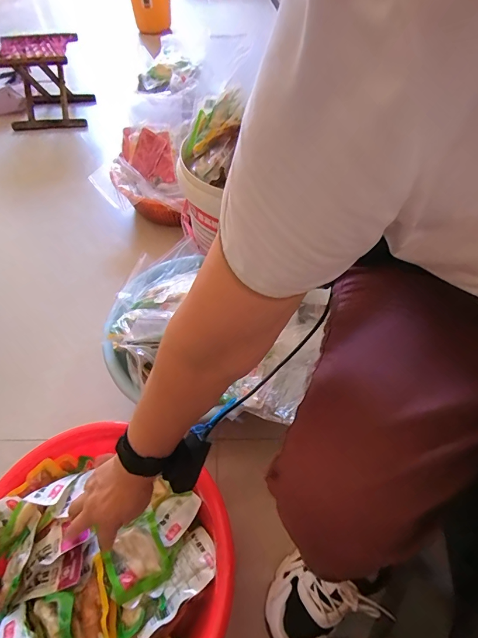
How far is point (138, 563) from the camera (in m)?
0.465
